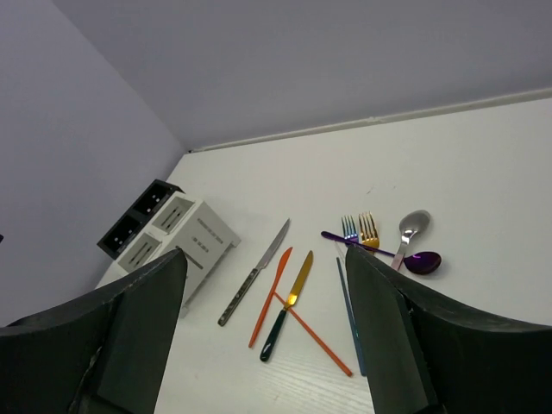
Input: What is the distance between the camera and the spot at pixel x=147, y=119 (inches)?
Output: ~38.6 inches
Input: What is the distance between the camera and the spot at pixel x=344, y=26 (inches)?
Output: ~24.8 inches
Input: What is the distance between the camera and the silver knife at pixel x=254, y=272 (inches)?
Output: ~24.4 inches
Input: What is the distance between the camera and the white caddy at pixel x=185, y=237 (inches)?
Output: ~23.8 inches
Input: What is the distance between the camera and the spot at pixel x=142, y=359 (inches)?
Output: ~3.9 inches
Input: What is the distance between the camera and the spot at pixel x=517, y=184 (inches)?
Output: ~19.5 inches
